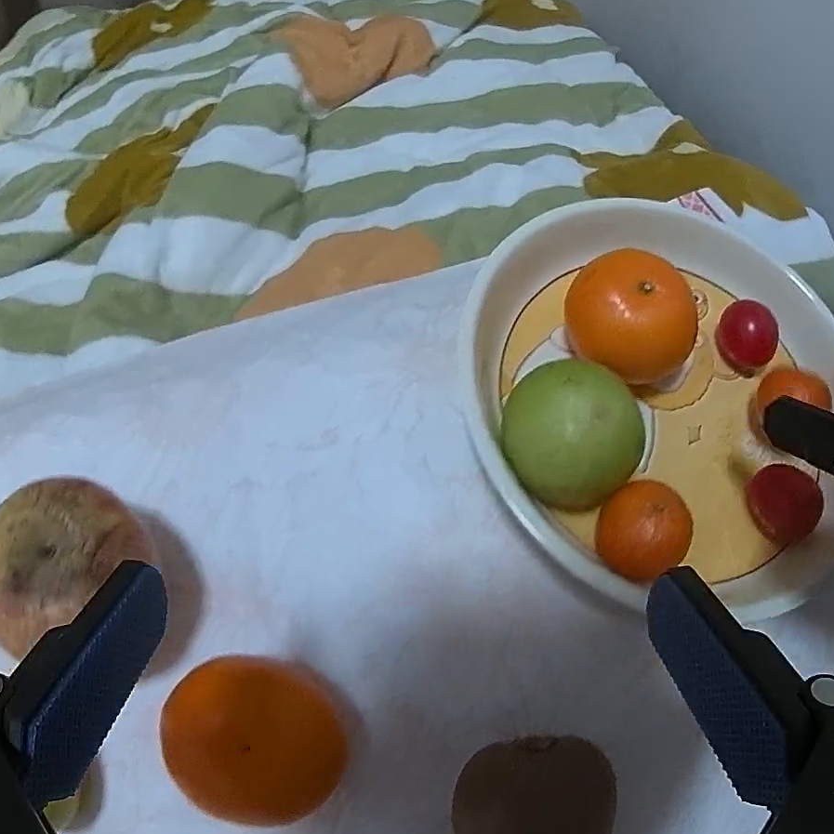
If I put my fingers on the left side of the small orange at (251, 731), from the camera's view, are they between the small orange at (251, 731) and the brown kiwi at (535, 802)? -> No
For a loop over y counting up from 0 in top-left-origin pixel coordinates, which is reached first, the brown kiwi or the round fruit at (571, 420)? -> The round fruit
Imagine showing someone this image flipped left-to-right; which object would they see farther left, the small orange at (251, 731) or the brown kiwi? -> The brown kiwi
